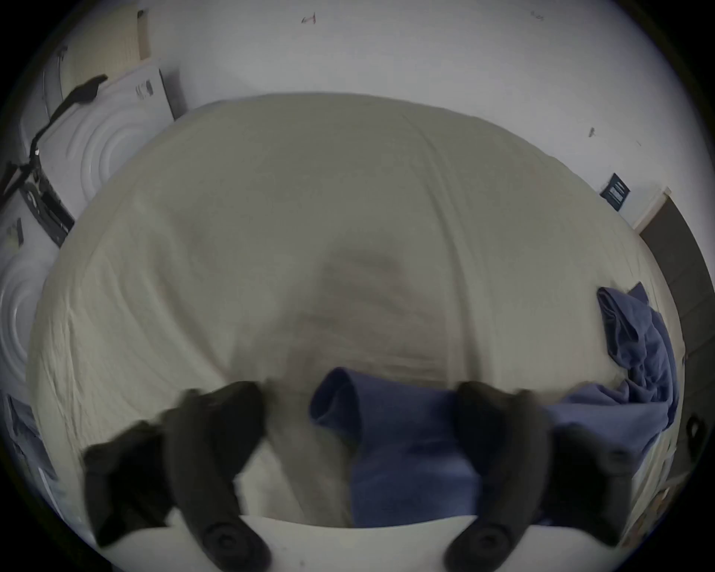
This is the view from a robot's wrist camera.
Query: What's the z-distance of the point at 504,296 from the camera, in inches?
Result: 6.0 in
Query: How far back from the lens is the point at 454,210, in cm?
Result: 20.4 cm
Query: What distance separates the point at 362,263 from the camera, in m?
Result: 0.168 m
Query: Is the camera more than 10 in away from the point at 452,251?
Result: no
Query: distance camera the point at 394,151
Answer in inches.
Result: 11.0 in
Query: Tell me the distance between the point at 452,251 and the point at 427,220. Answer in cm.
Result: 4.2 cm
